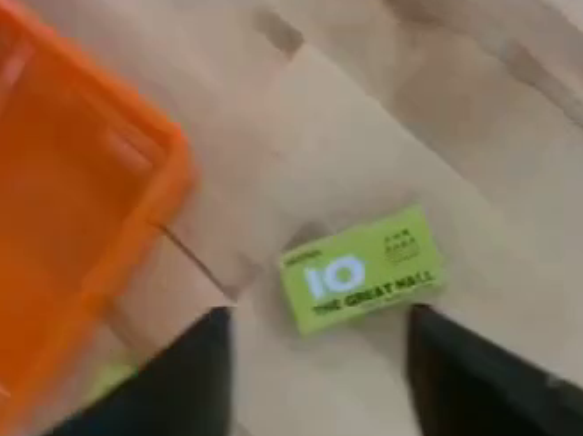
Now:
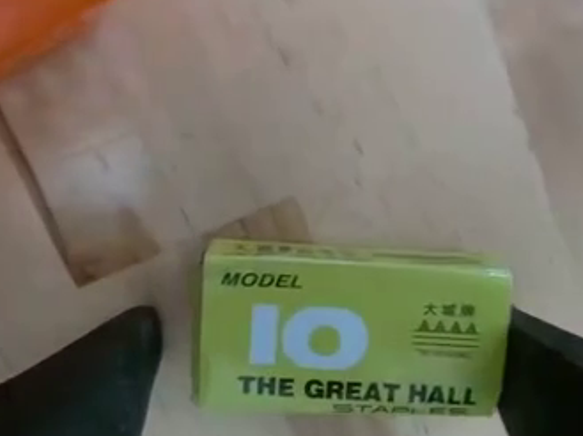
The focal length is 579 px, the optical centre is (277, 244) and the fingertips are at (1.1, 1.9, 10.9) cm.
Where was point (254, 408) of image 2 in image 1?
[326, 322]
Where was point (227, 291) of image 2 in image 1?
[293, 271]
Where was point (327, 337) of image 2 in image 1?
[345, 272]
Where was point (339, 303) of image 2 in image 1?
[344, 254]
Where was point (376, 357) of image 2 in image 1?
[372, 273]
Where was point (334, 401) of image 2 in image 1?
[362, 303]
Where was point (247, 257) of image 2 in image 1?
[295, 252]
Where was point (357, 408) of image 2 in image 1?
[375, 303]
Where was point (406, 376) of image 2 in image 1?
[391, 277]
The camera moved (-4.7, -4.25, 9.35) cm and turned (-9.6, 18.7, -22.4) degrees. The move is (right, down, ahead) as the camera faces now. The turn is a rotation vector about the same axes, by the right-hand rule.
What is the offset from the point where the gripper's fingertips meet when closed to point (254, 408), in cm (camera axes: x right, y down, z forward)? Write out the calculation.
Match in image 1: (326, 322)
Lens distortion: small
Without the rotation = (326, 322) rotated by (9.6, -18.7, 22.4) degrees = (124, 203)
Parallax in y = 203 − 408 = -205 px
Pixels from centre = 203 − 244 = -41 px
Depth = (focal length × move down − pixels from centre × move ahead) / parallax = (579 × (-4.25) − (-41) × 9.35) / (-205) = (-2460.75 − (-383.35)) / (-205) = -2077.4 / (-205) = 10.1 cm
Right of the camera = (x − centre x) × depth / focal length = (254 − 277) × 10.1 / 579 = -0.4 cm
Down from the camera = (y − centre y) × depth / focal length = (408 − 244) × 10.1 / 579 = 2.9 cm
From the fingertips = (right, down, depth) − fingertips = (-0.4, 2.9, 10.1) − (1.1, 1.9, 10.9) = (-1.5, 1.0, -0.8) cm
Would the fingertips close on that exact spot? yes
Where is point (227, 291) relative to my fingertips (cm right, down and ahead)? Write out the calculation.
Match in image 1: (293, 271)
Lens distortion: small
Without the rotation = (293, 271) rotated by (9.6, -18.7, 22.4) degrees = (110, 140)
Parallax in y = 140 − 291 = -151 px
Pixels from centre = 140 − 244 = -104 px
Depth = (focal length × move down − pixels from centre × move ahead) / parallax = (579 × (-4.25) − (-104) × 9.35) / (-151) = (-2460.75 − (-972.4)) / (-151) = -1488.35 / (-151) = 9.9 cm
Right of the camera = (x − centre x) × depth / focal length = (227 − 277) × 9.9 / 579 = -0.9 cm
Down from the camera = (y − centre y) × depth / focal length = (291 − 244) × 9.9 / 579 = 0.8 cm
From the fingertips = (right, down, depth) − fingertips = (-0.9, 0.8, 9.9) − (1.1, 1.9, 10.9) = (-2.0, -1.1, -1.0) cm
Would the fingertips close on that exact spot? maybe
